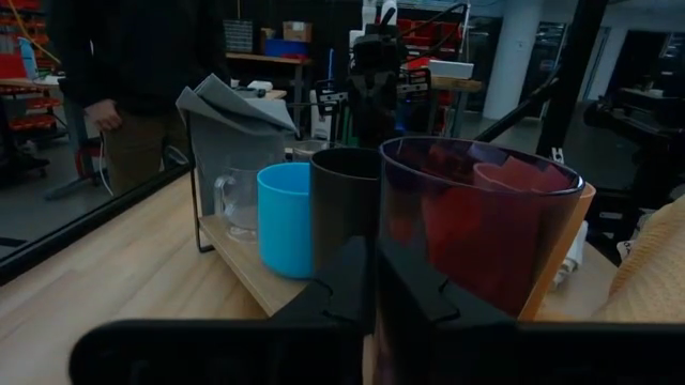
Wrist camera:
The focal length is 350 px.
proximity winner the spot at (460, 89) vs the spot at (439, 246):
spot at (439, 246)
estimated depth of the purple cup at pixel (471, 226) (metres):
0.13
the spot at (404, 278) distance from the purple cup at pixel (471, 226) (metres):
0.07
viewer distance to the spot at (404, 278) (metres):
0.08
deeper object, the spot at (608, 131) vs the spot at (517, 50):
spot at (517, 50)
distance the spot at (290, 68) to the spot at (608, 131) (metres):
4.69
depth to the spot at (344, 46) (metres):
5.11
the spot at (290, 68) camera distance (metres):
5.02
